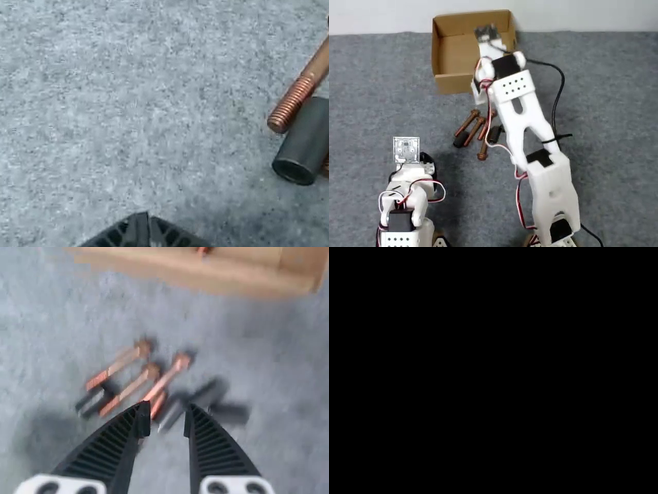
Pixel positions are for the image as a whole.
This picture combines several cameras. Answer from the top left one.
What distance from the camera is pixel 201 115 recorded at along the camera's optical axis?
206 millimetres

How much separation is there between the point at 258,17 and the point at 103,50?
3.15 inches

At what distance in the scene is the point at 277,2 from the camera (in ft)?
0.785

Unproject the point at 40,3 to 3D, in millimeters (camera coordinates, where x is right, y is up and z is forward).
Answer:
(-64, 62, 243)

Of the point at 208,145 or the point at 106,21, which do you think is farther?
the point at 106,21

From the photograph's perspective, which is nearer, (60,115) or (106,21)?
(60,115)

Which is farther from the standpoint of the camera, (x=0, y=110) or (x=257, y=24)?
(x=257, y=24)

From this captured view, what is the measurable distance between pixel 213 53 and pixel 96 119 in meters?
0.065

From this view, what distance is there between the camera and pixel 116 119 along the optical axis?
0.206m

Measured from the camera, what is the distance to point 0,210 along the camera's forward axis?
185 millimetres

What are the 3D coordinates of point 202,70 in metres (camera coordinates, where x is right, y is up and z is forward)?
(0.018, 0.025, 0.218)

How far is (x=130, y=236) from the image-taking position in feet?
0.379

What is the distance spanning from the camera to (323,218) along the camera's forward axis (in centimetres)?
17.9

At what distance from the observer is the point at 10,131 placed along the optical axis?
0.204 meters

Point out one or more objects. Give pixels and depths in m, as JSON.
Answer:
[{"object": "tabletop", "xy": [7, 58], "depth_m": 0.225}]

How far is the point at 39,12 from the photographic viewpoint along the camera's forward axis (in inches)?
9.45

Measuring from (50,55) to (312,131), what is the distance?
0.128 meters
